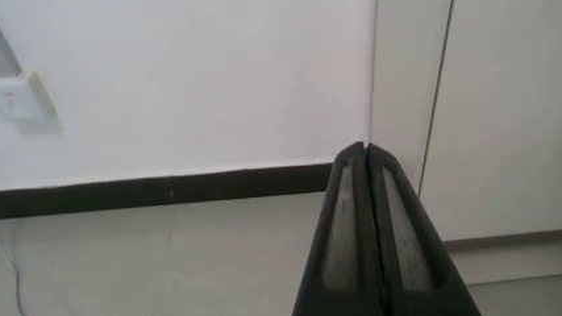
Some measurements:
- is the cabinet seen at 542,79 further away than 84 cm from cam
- no
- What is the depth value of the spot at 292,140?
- 70.8 cm
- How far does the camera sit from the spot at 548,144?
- 43.6 cm
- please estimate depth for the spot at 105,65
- 62.1 cm
